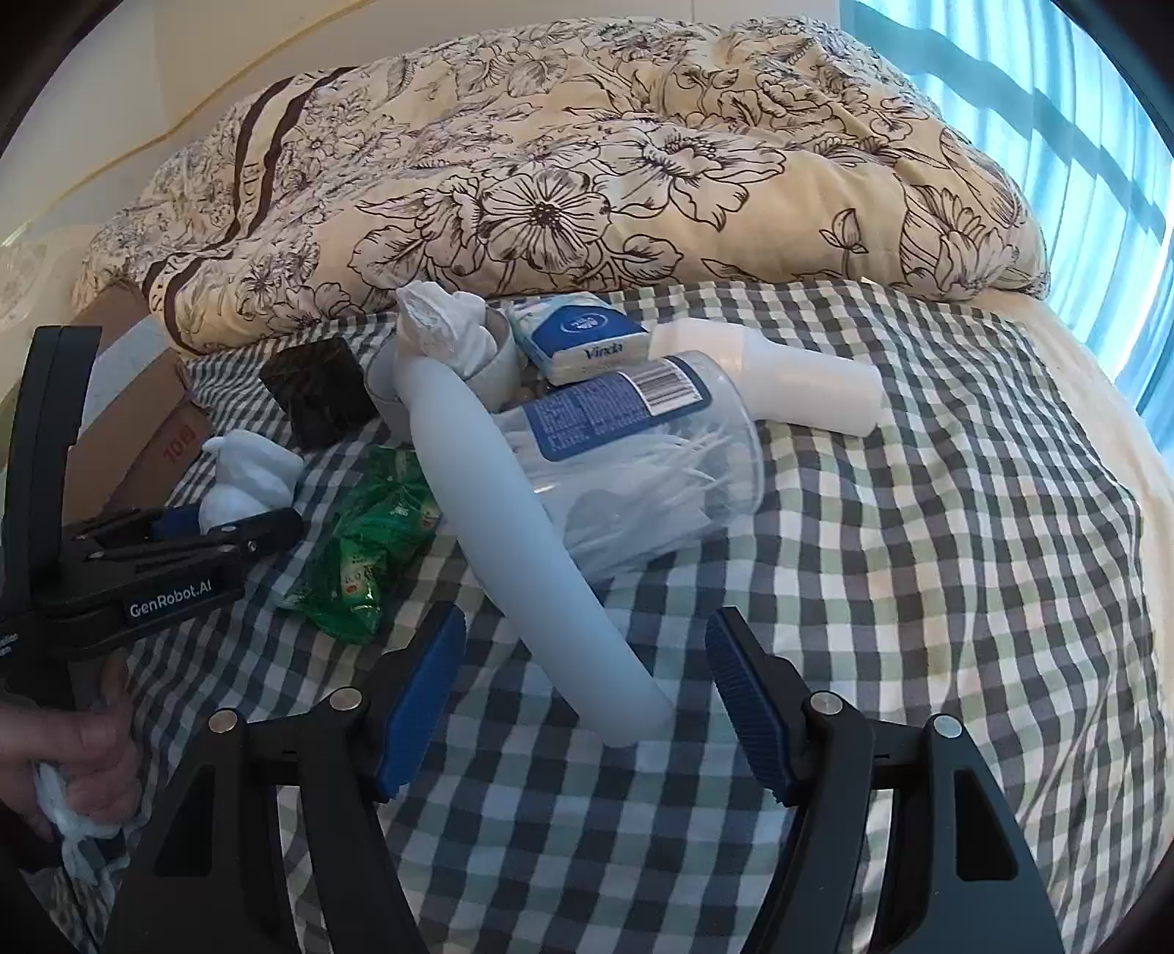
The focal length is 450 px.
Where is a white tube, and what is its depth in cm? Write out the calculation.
Position in the image: (519, 561)
Opposite edges: (477, 579), (554, 531)
Apparent span = √((554 − 477)² + (579 − 531)²) = 91 px
Real span ≈ 2.1 cm
Depth = focal length × real span / apparent span = 450 × 2.1 / 91 = 10.4 cm
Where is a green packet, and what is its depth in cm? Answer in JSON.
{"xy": [389, 514], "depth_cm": 15.4}
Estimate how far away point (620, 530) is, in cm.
12.2
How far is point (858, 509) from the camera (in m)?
0.15
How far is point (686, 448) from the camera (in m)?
0.12
